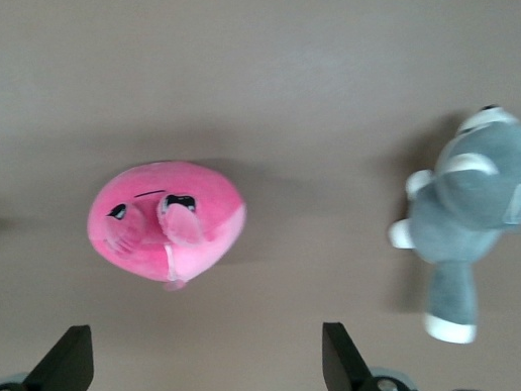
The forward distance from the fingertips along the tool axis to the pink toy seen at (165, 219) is 21 centimeters.
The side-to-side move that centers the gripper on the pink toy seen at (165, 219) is 5 centimeters left.
